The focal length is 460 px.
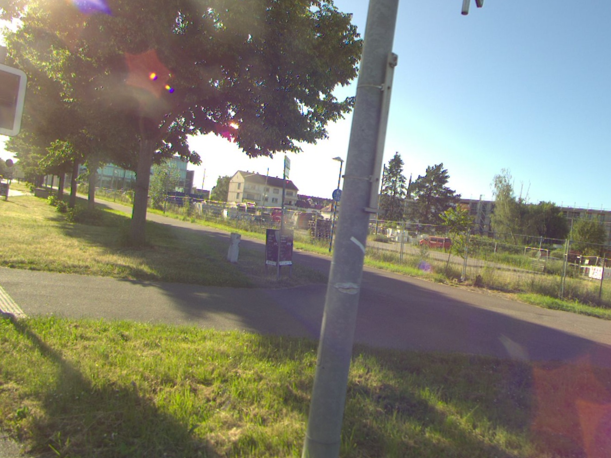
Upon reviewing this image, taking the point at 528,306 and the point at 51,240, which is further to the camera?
the point at 51,240

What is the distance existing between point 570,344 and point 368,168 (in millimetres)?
7233

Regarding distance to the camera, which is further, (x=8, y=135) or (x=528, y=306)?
(x=528, y=306)

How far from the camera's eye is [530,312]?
1105cm

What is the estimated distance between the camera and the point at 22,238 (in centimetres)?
1312

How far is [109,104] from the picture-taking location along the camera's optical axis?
13.1m

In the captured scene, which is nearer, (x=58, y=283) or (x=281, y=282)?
(x=58, y=283)

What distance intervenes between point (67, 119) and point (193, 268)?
53.2 feet

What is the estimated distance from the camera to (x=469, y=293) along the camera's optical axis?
1335cm

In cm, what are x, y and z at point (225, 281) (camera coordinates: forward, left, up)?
(1026, 173, -110)

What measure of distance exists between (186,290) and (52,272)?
2.58m

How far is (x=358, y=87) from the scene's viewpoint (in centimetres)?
257

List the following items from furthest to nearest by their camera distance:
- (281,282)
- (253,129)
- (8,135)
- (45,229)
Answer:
1. (45,229)
2. (253,129)
3. (281,282)
4. (8,135)

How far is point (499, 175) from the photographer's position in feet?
228

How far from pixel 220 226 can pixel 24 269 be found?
27.4 m

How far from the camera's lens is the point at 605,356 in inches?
283

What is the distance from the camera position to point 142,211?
13820 millimetres

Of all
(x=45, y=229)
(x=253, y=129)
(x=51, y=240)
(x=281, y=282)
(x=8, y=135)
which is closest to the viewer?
(x=8, y=135)

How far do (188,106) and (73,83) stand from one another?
347 centimetres

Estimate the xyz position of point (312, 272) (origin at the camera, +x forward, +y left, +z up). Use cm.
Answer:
(1356, -23, -125)

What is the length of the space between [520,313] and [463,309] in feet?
4.85

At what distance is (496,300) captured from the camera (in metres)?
12.4

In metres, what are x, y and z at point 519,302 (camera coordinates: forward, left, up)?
(12.44, -6.04, -2.01)
